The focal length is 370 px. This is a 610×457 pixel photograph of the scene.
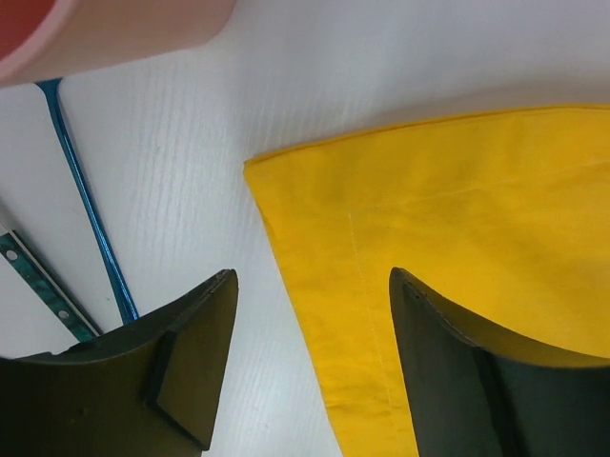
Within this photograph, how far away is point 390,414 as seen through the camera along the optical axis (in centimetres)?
25.6

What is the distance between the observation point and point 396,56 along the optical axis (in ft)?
0.57

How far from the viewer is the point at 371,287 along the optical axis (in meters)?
0.22

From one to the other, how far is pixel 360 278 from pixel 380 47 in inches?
4.81

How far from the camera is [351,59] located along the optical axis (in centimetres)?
17.5

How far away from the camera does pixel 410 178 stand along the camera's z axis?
193 millimetres

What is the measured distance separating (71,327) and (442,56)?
26.8cm

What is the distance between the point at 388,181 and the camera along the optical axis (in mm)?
194

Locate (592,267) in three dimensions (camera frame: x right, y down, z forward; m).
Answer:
(0.156, 0.021, 0.204)

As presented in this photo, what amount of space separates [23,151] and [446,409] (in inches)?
9.43

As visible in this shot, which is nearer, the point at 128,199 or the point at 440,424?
the point at 440,424

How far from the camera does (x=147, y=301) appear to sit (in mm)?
236

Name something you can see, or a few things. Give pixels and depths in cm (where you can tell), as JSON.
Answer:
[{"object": "blue handle", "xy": [87, 208], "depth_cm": 21.2}, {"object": "cup", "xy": [105, 28]}]

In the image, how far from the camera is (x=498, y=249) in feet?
0.67

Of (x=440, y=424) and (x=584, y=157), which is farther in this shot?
(x=584, y=157)

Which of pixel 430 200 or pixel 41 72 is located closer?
pixel 41 72

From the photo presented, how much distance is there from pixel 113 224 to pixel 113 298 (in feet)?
0.17

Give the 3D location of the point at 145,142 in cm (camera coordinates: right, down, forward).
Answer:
(-8.7, -4.6, 19.7)
